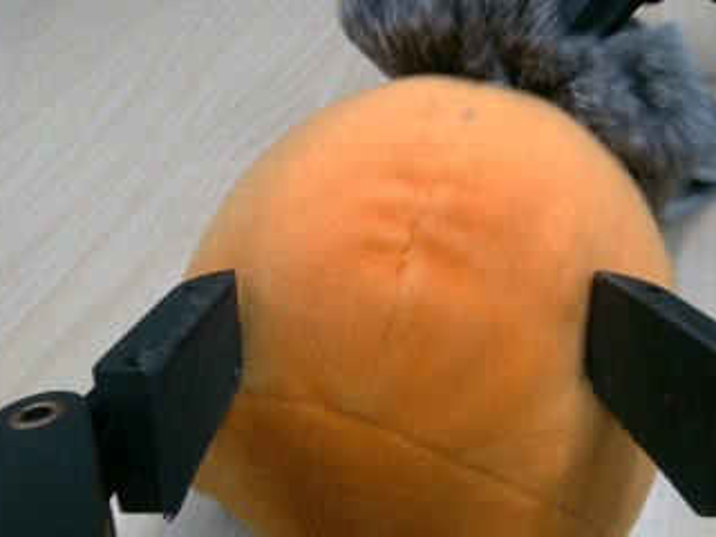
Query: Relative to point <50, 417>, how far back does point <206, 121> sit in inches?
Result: Depth difference is 8.7 in.
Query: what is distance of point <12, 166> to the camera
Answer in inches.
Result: Estimated at 10.6 in.
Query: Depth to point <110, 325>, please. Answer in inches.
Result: Roughly 7.8 in.
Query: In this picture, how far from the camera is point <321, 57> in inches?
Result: Somewhere near 12.5 in.
